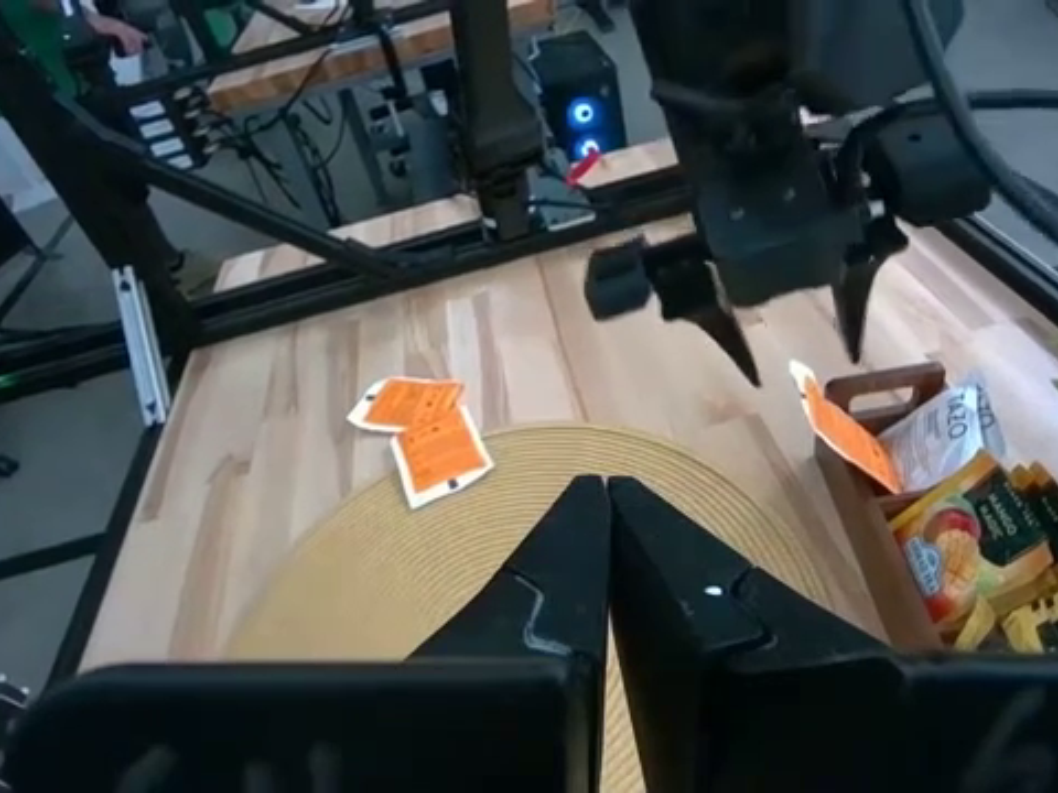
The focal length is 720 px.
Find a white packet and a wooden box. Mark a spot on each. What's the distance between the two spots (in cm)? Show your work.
White packet: at (933, 441), depth ≈ 40.1 cm
Wooden box: at (869, 505), depth ≈ 38.7 cm
Difference in the image plane ≈ 5.4 cm
Depth difference = 40.1 − 38.7 = 1.4 cm
Straight-line distance = √(difference in the image plane² + depth difference²) = √(5.4² + 1.4²) = 5.6 cm
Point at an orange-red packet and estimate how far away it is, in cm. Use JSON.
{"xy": [404, 399], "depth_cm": 60.9}
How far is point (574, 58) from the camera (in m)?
2.279
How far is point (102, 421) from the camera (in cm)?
221.1
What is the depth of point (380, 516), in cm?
51.9
